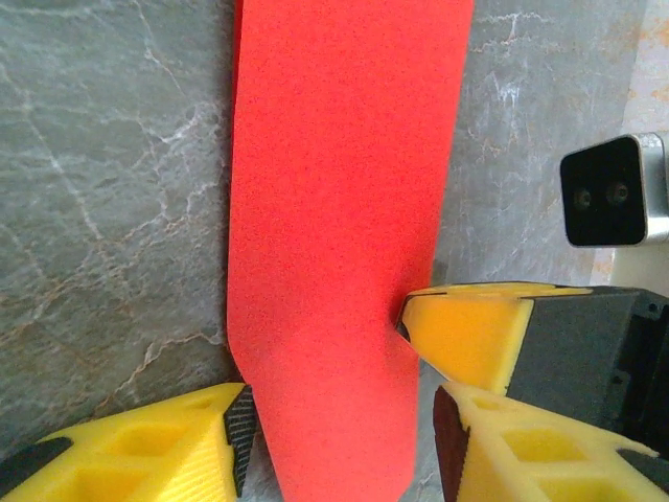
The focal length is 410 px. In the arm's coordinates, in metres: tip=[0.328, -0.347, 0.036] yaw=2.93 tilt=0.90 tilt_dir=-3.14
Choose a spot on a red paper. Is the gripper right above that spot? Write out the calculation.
Red paper: pixel (349, 84)
Spot straight below the gripper: (275, 374)
Gap right in the image: about 0.031 m
Gap up in the image: about 0.071 m
Image right, in the arm's axes = (cos(yaw), sin(yaw)) = (cos(2.93), sin(2.93)) = (-0.978, 0.210)
Image up, in the arm's axes = (-sin(yaw), cos(yaw)) = (-0.210, -0.978)
Move = gap right * image right + gap up * image up = 0.031 * (-0.978, 0.210) + 0.071 * (-0.210, -0.978) = (-0.045, -0.063) m
Target = tip + move = (0.328, -0.347) + (-0.045, -0.063) = (0.283, -0.410) m
Distance to move = sqrt((-0.045)^2 + (-0.063)^2) = 0.077 m
Lined up (within 0.02 m)? 0.077 >= 0.02, so no
